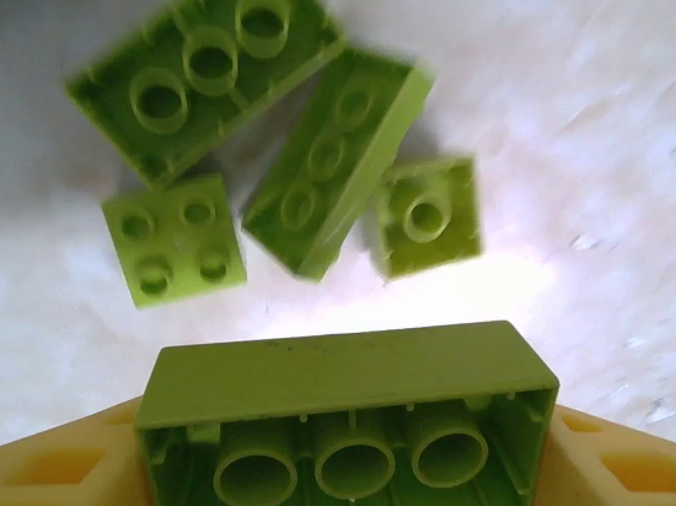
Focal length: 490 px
**Pick the nearer of the spot at (284, 396) and the spot at (309, 227). Reply in plain English.**
Looking at the spot at (284, 396) and the spot at (309, 227), the camera sits closer to the spot at (284, 396).

**Let me know whether the spot at (3, 265) is farther from the camera than 100 mm.**
yes

**I'm checking: the spot at (375, 47) further than 190 mm from the camera?**
no

**Which of the spot at (19, 113) and the spot at (550, 270) is at the front, depth-wise? Reply in plain English.**
Of the spot at (19, 113) and the spot at (550, 270), the camera is closer to the spot at (19, 113).

